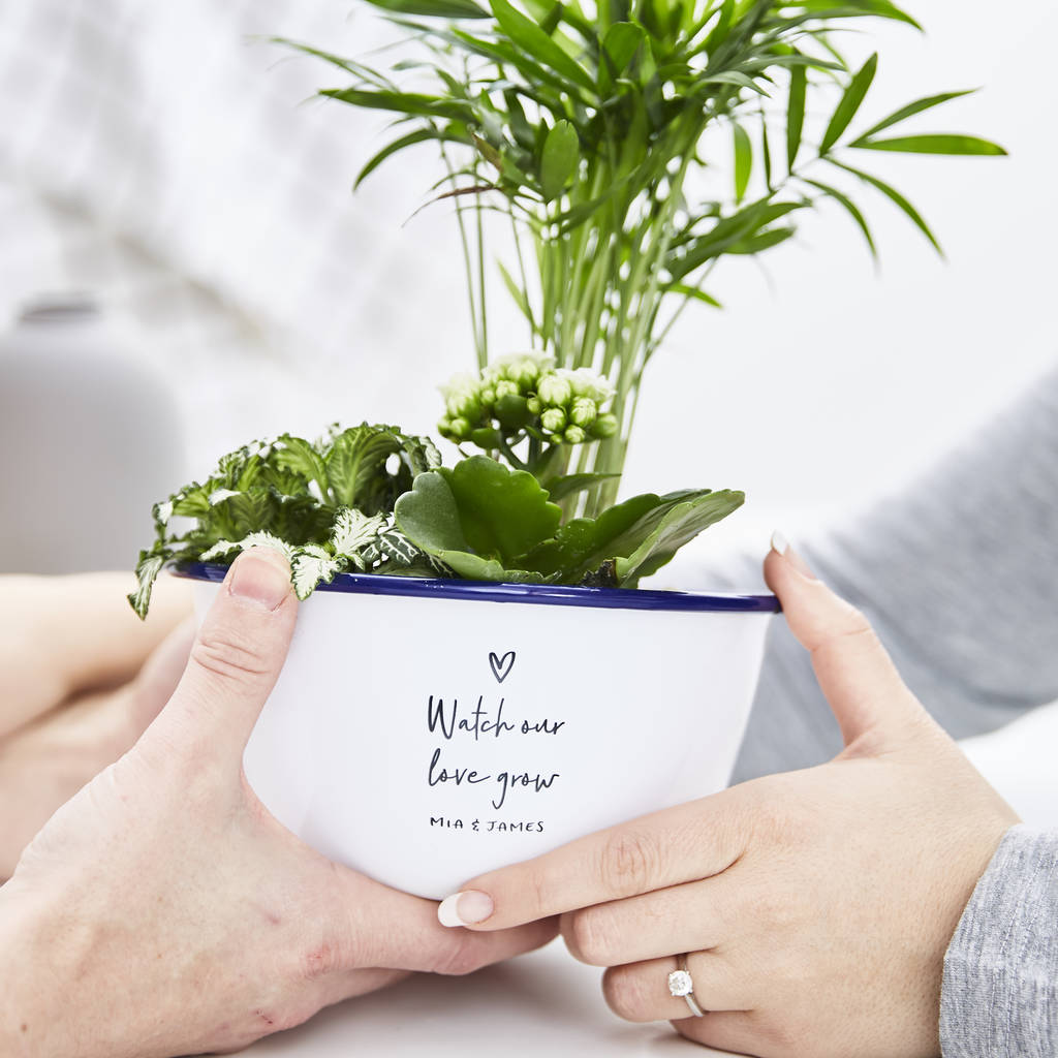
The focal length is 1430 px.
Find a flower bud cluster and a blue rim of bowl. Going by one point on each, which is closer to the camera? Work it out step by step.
Flower bud cluster: at (528, 403), depth ≈ 42.2 cm
Blue rim of bowl: at (528, 591), depth ≈ 35.6 cm
Depths: 35.6 < 42.2
Closer to the camera: blue rim of bowl
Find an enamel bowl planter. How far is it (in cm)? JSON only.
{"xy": [493, 716], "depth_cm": 36.9}
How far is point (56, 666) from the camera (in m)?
0.497
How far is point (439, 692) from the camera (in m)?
0.367
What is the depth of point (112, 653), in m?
0.517
